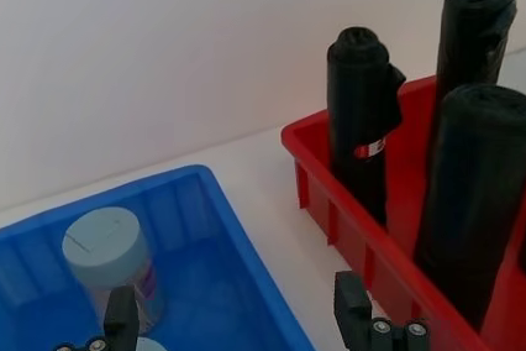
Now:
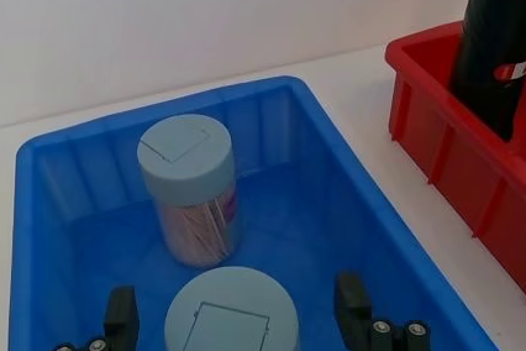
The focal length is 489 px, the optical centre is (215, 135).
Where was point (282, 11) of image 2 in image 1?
[203, 102]
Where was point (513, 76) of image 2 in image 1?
[369, 153]
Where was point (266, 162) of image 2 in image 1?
[190, 238]
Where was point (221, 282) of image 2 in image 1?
hidden
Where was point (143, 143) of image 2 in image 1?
[68, 236]
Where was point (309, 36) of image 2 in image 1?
[231, 120]
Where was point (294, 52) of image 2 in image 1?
[220, 134]
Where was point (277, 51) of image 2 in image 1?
[204, 135]
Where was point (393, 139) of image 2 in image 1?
[301, 207]
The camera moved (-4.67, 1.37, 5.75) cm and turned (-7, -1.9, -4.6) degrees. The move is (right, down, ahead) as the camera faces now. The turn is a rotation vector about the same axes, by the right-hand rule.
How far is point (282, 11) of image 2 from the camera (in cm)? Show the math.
Same point in image 1: (203, 102)
Lens distortion: small
With the camera's turn undone = (203, 102) rotated by (7, 1.9, 4.6) degrees = (224, 41)
Disparity in x = 224 - 282 = -58 px
Pixels from centre = 224 - 215 = 9 px
Depth = (focal length * move right - pixels from centre * move ahead) / disparity = (489 * (-4.67) - 9 * 5.75) / (-58) = (-2283.63 - 51.75) / (-58) = -2335.38 / (-58) = 40.3 cm
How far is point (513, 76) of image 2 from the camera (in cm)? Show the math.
Same point in image 1: (369, 153)
Lens distortion: small
With the camera's turn undone = (369, 153) rotated by (7, 1.9, 4.6) degrees = (388, 106)
Disparity in x = 388 - 513 = -125 px
Pixels from centre = 388 - 215 = 173 px
Depth = (focal length * move right - pixels from centre * move ahead) / disparity = (489 * (-4.67) - 173 * 5.75) / (-125) = (-2283.63 - 994.75) / (-125) = -3278.38 / (-125) = 26.2 cm
